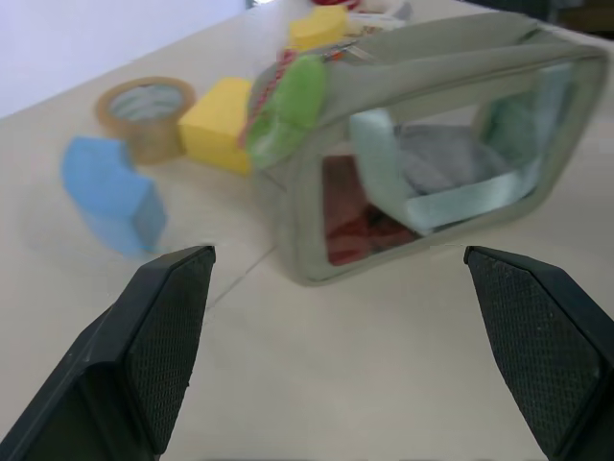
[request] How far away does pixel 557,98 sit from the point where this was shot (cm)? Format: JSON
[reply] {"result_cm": 27.1}
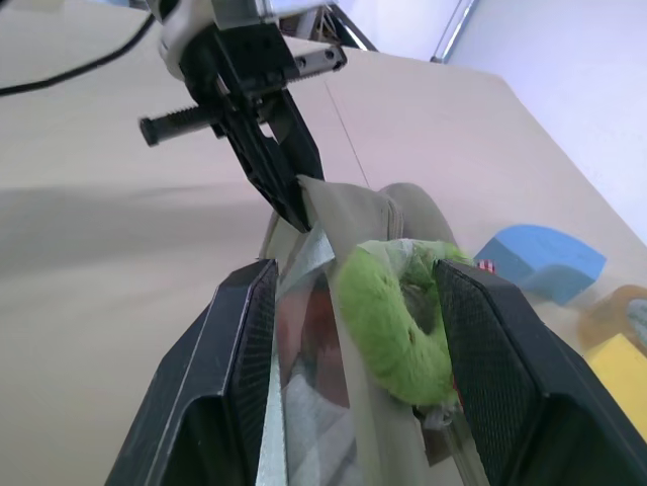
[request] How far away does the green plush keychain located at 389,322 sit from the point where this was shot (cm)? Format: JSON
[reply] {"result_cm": 10.5}
